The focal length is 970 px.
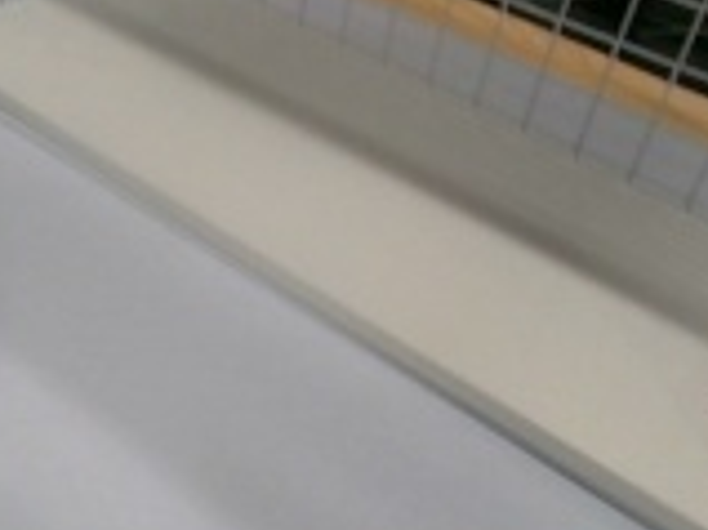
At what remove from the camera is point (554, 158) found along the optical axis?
43.0cm

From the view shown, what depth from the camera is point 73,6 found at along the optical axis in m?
0.465

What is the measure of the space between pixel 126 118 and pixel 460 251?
150 mm

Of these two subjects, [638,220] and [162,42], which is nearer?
[638,220]

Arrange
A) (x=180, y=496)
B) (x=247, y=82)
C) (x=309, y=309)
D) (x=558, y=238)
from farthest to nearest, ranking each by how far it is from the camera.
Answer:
(x=247, y=82) > (x=558, y=238) > (x=309, y=309) > (x=180, y=496)

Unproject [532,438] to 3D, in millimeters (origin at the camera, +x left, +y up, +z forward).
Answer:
(-55, -54, 313)

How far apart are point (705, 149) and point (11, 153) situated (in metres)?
0.317

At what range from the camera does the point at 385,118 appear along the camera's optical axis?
0.433 m

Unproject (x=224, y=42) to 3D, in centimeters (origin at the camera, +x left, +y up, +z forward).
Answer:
(6.3, 10.8, 46.2)

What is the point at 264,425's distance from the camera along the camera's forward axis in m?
0.306

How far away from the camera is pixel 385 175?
1.309 ft

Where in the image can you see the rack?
(558, 51)

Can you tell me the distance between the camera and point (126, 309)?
332 mm

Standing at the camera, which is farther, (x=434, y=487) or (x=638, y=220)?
(x=638, y=220)

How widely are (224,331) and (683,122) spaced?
0.278m

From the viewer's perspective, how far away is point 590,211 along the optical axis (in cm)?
40.2

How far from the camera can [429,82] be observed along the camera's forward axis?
46.5 cm

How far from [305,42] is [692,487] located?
0.276 metres
